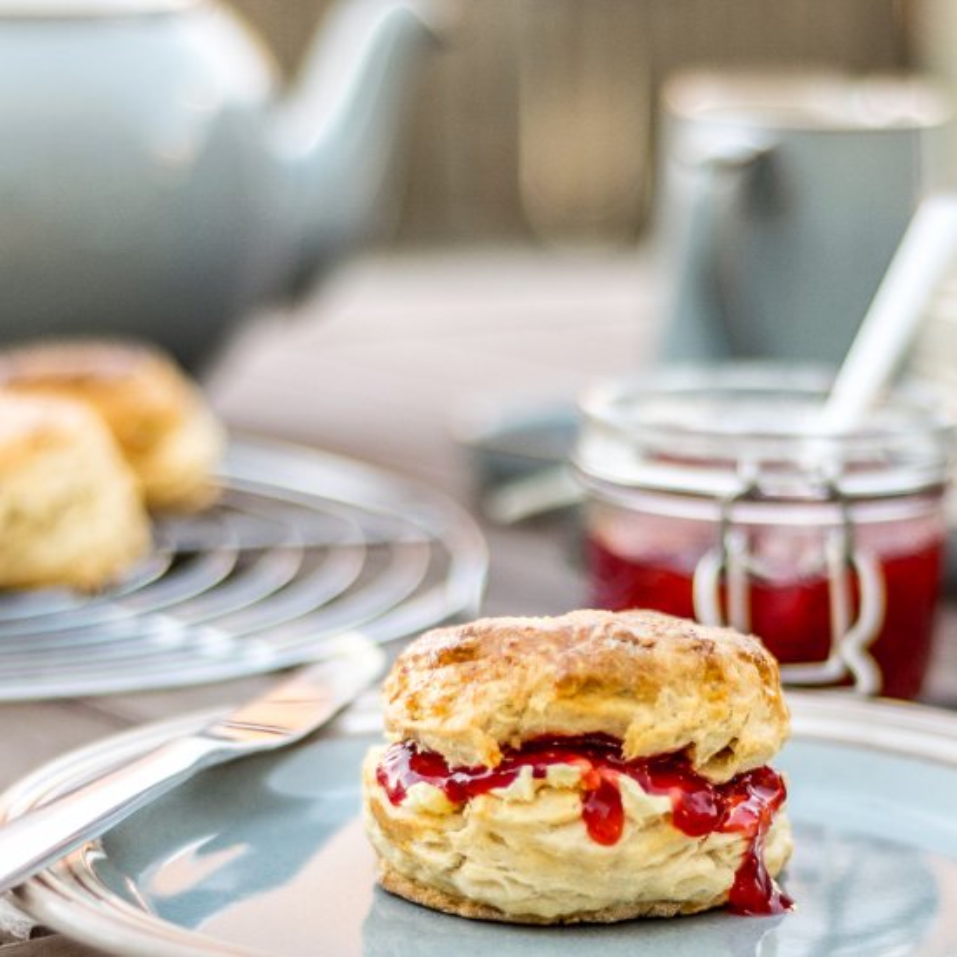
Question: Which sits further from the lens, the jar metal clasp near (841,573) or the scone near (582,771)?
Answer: jar metal clasp

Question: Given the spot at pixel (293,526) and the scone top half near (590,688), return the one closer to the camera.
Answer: scone top half near (590,688)

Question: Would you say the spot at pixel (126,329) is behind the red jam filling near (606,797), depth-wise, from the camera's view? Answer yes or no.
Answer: yes

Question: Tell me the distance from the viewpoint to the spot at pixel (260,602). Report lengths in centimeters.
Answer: 71.1

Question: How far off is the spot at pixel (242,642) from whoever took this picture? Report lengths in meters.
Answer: 0.673

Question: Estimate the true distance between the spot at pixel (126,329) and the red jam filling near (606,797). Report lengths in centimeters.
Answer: 45.0

